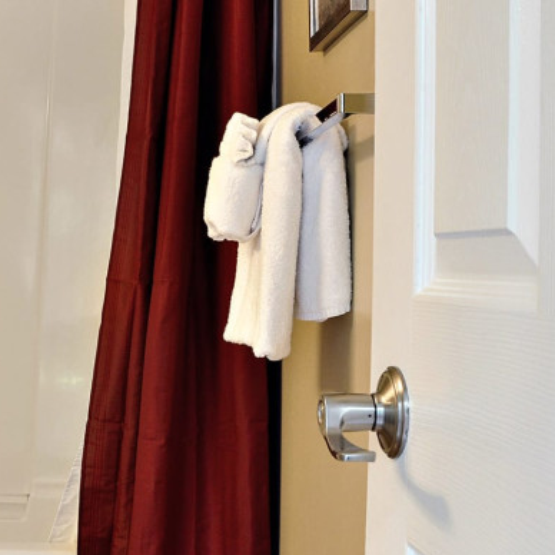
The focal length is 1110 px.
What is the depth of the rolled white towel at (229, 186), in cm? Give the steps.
Edges: (241, 112), (228, 241)
Actual span ≈ 20.5 cm
Apparent span = √((241 - 228)² + (241 - 112)²) = 130 px
Distance = focal length × actual span / apparent span = 1110 × 20.5 / 130 = 175.0 cm
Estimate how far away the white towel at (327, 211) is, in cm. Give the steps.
Edges: (323, 124), (323, 321)
Actual span ≈ 30.5 cm
Apparent span = 321 - 124 = 197 px
Distance = focal length × actual span / apparent span = 1110 × 30.5 / 197 = 171.9 cm
